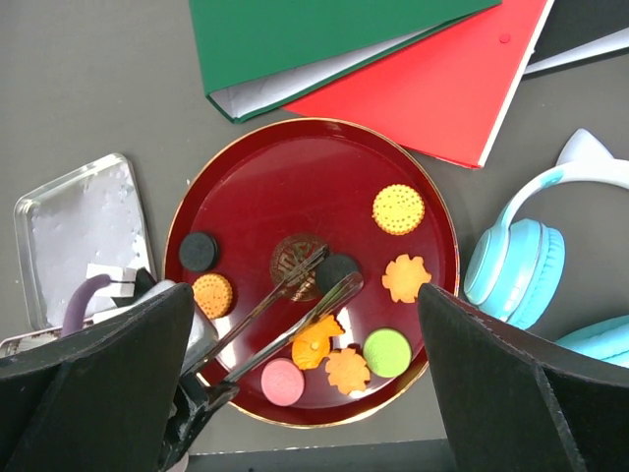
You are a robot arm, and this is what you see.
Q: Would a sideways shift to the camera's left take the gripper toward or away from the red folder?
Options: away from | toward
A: away from
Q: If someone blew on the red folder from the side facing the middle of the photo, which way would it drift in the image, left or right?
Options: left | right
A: right
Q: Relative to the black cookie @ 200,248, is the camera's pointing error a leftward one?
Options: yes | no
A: no
